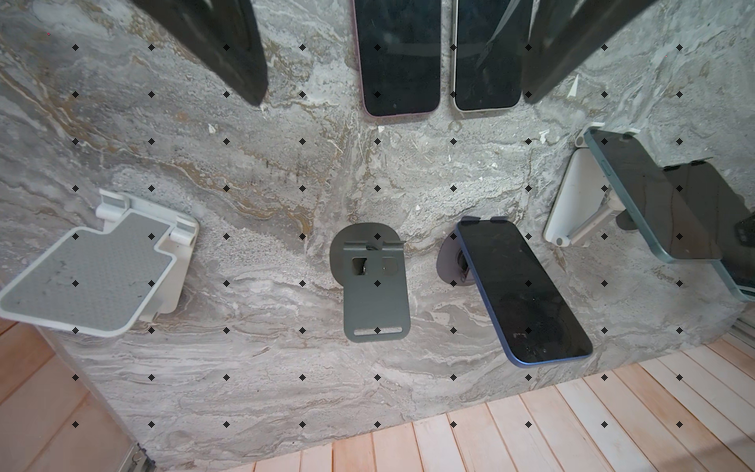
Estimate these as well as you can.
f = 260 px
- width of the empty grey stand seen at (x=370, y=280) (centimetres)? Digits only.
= 6
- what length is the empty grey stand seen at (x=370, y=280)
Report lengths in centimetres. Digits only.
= 12
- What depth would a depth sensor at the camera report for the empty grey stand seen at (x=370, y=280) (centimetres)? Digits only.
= 24
